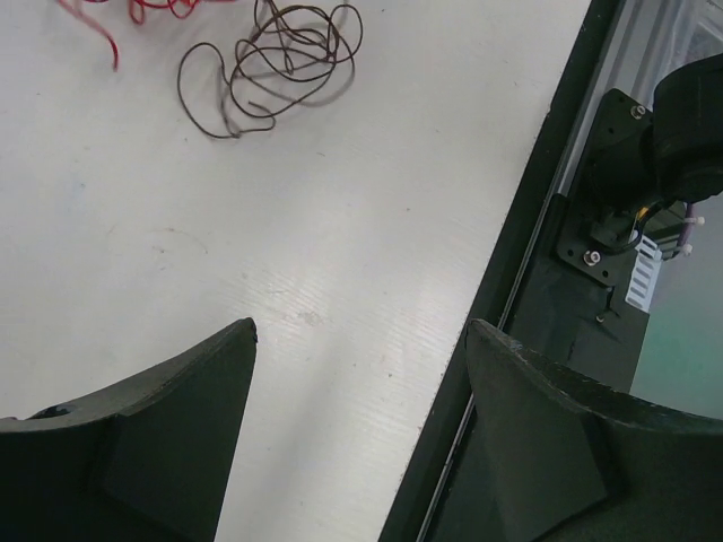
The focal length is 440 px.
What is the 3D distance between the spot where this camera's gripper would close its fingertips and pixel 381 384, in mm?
201

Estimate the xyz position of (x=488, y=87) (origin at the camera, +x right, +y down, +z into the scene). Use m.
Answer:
(0.116, -0.178, 0.412)

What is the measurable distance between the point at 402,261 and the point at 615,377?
21.9 centimetres

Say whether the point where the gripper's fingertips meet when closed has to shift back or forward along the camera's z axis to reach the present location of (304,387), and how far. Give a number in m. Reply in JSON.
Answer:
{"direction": "forward", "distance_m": 0.174}

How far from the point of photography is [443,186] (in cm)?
38.2

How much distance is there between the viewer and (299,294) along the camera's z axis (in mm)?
334

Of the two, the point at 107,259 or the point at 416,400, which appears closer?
the point at 107,259

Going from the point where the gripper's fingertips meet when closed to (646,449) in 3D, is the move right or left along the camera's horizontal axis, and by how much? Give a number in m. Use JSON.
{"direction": "right", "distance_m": 0.037}

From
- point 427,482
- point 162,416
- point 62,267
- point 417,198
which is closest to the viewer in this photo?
point 162,416

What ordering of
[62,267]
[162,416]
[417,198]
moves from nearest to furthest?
[162,416] < [62,267] < [417,198]

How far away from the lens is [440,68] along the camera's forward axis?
15.78 inches

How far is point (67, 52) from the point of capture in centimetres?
31.7

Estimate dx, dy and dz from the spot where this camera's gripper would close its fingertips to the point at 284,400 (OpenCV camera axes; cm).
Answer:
(-5.6, 7.1, 16.9)

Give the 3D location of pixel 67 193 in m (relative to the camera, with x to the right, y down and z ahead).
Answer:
(-0.205, -0.058, 0.302)

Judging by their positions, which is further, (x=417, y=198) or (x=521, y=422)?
(x=417, y=198)

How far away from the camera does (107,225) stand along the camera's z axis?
306mm

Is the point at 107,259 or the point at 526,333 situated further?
the point at 526,333

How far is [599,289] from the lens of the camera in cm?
40.1

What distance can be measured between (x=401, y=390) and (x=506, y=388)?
0.243 metres

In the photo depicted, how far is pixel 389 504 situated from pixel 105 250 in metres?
0.272

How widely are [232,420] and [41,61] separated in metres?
0.331

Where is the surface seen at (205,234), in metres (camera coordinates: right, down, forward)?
(-0.116, -0.032, 0.322)

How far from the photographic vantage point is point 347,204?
0.356 metres

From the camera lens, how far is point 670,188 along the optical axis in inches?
12.96

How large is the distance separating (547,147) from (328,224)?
0.232m

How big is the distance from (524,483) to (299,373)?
0.802 ft

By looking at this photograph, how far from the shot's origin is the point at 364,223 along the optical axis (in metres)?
0.357
